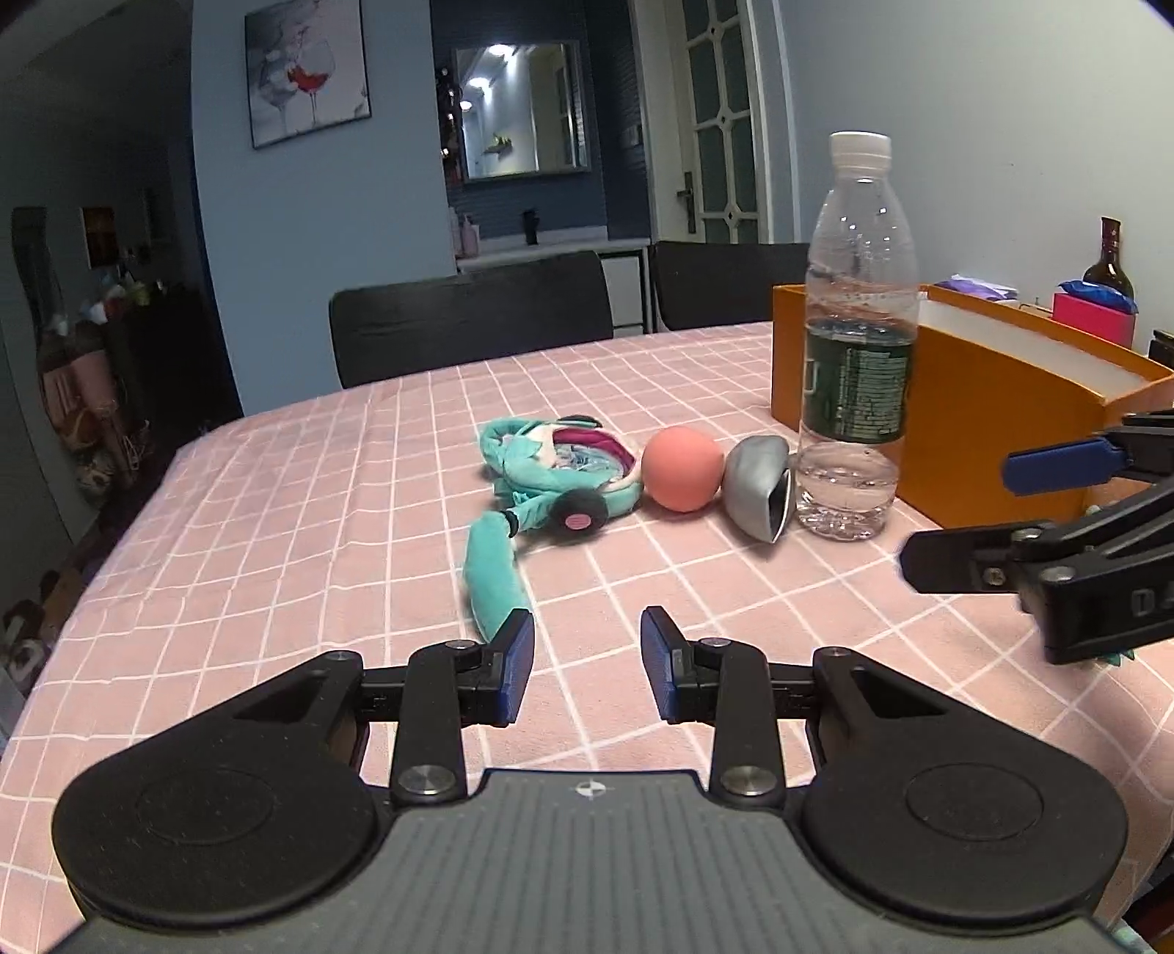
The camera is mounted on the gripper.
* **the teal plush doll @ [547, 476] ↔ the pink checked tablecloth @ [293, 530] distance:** 198 millimeters
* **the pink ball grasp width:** 49 millimeters
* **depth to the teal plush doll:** 309 millimeters
